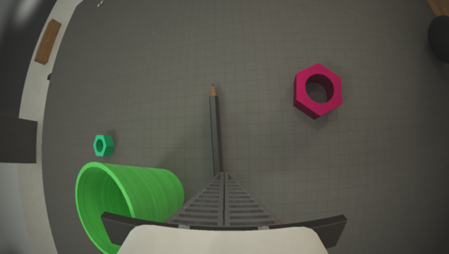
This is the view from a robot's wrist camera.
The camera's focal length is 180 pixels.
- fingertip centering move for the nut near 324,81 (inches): right: 3 and up: 3
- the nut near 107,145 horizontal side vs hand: left
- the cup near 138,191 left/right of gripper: left
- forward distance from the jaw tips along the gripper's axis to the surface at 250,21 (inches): 2
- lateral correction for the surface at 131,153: left
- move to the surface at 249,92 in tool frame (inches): right: 1, up: 3 and forward: 1
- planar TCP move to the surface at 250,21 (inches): right: 1 and up: 6
